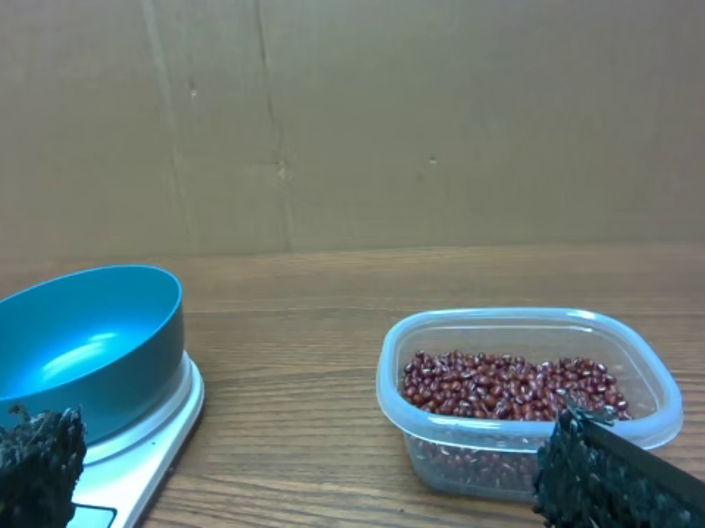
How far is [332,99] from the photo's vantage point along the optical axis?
56.9cm

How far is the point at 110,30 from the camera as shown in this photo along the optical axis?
1.847 feet

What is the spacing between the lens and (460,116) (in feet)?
1.839

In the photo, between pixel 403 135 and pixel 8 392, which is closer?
pixel 8 392

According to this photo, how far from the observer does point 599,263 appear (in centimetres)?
55.5

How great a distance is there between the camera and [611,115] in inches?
21.34

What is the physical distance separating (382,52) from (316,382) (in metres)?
0.374

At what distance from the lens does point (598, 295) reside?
0.492m

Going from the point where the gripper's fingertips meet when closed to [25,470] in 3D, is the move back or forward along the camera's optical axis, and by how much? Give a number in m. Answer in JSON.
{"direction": "back", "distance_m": 0.023}

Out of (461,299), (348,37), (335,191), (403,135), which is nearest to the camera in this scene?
(461,299)

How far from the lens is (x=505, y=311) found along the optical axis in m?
0.344

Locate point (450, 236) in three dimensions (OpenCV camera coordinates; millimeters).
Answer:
(125, -35, 623)

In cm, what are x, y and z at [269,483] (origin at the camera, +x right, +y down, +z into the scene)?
(-5.5, 14.5, 31.1)

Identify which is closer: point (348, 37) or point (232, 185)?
point (348, 37)

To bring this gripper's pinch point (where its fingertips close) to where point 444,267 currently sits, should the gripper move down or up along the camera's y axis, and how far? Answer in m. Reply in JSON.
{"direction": "up", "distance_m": 0.030}

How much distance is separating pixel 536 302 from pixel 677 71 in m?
0.289

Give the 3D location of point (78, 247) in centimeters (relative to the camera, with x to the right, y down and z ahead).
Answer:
(-42.0, -2.6, 70.0)

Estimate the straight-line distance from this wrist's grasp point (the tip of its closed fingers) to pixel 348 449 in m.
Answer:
0.256

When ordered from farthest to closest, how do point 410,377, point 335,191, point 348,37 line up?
1. point 335,191
2. point 348,37
3. point 410,377

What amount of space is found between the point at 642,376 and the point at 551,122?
0.354 m

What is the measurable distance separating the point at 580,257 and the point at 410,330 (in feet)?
1.079

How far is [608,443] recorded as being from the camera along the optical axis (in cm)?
8.2

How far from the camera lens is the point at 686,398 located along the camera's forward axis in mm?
354

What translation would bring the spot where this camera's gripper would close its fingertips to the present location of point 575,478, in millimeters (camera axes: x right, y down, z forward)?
(47, 5, -6)

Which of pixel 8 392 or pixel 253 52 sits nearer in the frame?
pixel 8 392

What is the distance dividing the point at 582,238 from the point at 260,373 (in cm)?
42.8

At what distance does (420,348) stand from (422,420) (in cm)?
9.0
